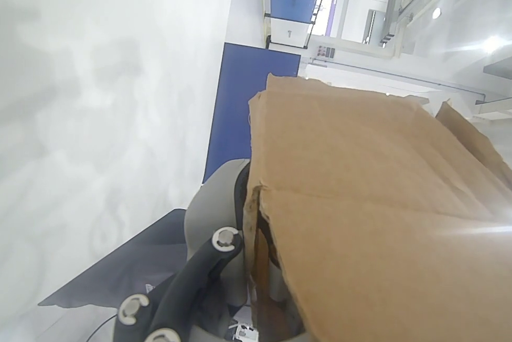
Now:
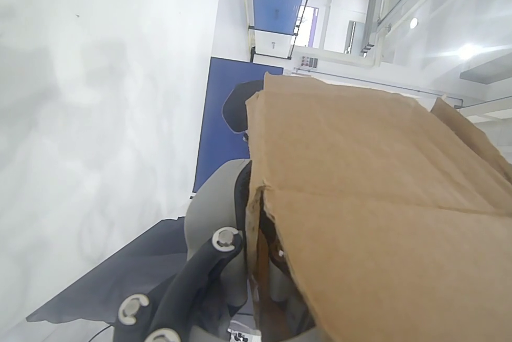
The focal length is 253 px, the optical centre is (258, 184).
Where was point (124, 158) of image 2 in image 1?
[132, 152]
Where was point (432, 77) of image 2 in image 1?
[453, 70]
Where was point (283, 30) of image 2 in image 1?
[299, 18]
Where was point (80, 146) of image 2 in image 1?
[82, 140]
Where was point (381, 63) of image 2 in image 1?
[401, 54]
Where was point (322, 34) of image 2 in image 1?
[340, 23]
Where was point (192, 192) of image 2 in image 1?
[203, 185]
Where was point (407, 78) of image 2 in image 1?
[427, 71]
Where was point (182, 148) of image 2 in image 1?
[194, 141]
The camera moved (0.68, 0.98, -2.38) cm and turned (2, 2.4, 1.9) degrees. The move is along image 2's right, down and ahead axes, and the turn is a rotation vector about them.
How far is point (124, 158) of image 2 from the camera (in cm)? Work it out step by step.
Same point in image 1: (132, 152)
Lens distortion: small
With the camera's turn undone = (132, 152) rotated by (-2, -2.4, -1.9) degrees = (118, 165)
Shift in y = 165 − 158 = 7 px, too small to triangulate
Depth by eye ≈ 29.4 cm
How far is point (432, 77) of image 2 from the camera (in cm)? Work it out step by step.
Same point in image 1: (453, 70)
Lens distortion: too large to triangulate
Depth by eye ≈ 515.6 cm
